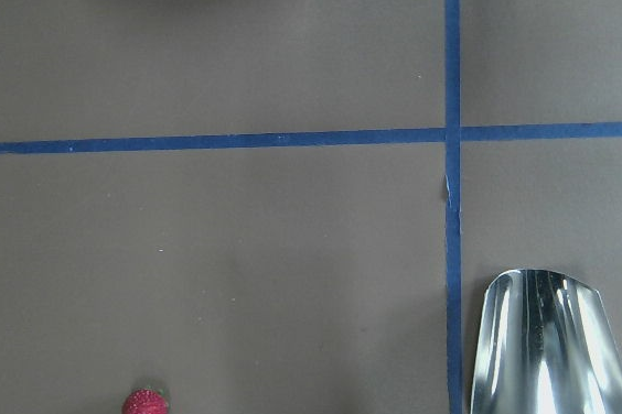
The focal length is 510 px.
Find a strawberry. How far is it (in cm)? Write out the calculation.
Pixel: (145, 410)
Edge pixels: (122, 412), (167, 412)
Size in pixels = 167 - 122 = 45 px
Real size ≈ 3.0 cm
Depth = focal length * real size / size in pixels = 510 * 3.0 / 45 = 34.0 cm
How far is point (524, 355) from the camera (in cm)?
33.4
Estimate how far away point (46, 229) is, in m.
0.40
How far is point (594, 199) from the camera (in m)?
0.34
